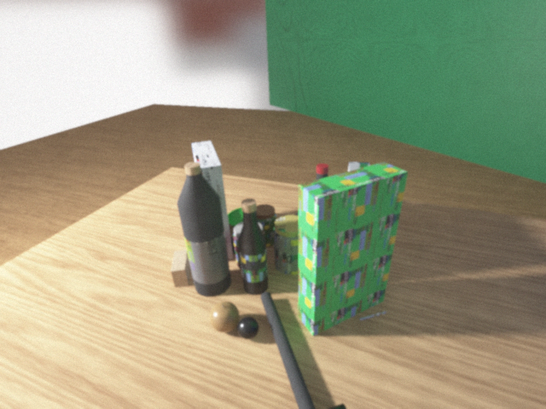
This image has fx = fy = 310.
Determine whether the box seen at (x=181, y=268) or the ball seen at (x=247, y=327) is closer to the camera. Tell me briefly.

The ball, I think.

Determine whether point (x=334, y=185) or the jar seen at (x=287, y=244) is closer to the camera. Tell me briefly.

Point (x=334, y=185), I think.

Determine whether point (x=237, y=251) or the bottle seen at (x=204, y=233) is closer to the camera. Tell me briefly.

The bottle seen at (x=204, y=233), I think.

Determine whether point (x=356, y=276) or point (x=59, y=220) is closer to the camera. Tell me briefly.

Point (x=356, y=276), I think.

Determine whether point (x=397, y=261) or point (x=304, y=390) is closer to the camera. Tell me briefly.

Point (x=304, y=390), I think.

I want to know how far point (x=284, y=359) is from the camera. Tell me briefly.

55.5 centimeters or so.

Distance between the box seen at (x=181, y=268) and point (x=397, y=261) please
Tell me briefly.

Approximately 54.3 centimeters.

